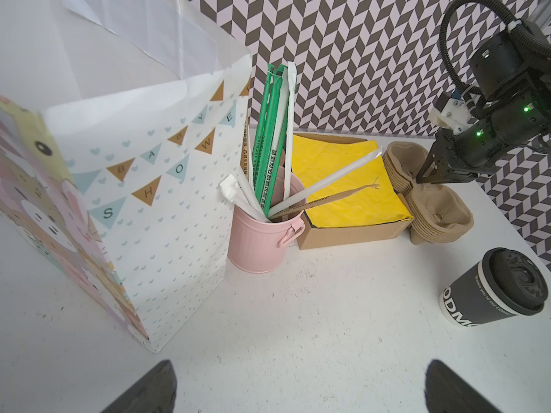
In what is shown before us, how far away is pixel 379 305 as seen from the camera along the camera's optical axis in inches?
14.64

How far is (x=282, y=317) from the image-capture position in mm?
331

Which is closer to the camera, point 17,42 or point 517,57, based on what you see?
point 17,42

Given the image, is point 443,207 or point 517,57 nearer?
point 517,57

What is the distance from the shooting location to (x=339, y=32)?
0.514 m

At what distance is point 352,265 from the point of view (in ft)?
1.341

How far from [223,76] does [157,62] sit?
0.369 ft

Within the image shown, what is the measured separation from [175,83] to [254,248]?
232mm

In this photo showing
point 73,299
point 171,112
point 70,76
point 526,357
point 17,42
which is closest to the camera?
point 171,112

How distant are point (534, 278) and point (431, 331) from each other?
0.497 ft

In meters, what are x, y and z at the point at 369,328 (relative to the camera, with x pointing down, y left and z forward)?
(0.168, -0.139, 0.345)

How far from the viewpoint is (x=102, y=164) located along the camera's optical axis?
11.0 cm

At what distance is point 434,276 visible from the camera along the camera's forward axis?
432 millimetres

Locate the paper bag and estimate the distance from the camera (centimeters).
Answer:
[161,217], 16.3 centimeters

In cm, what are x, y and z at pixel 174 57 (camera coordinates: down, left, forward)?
(-10.3, 7.3, 20.6)

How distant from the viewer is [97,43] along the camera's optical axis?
24.2 centimetres

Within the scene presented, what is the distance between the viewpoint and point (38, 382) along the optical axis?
9.77 inches

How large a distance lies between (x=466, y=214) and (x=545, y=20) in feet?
1.732
